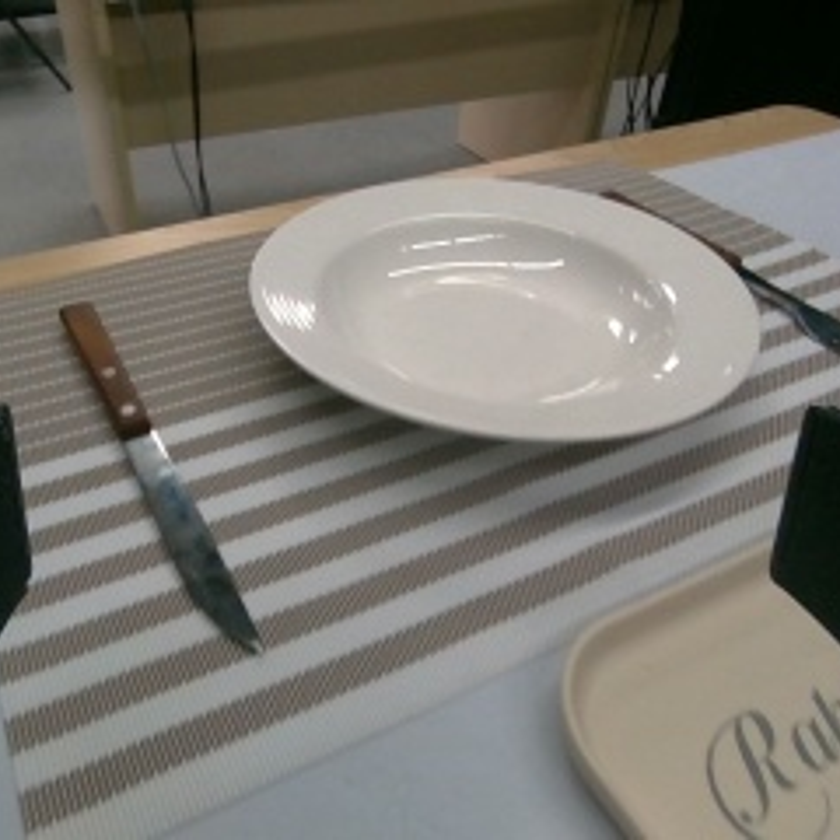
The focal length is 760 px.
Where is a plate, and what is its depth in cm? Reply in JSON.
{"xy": [512, 309], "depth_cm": 36.6}
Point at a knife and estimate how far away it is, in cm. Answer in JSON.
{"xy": [187, 533], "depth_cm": 26.0}
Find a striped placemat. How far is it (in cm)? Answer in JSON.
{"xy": [428, 547], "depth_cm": 26.0}
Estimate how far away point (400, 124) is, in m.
2.634
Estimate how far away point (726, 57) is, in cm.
145.6
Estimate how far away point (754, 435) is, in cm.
30.4
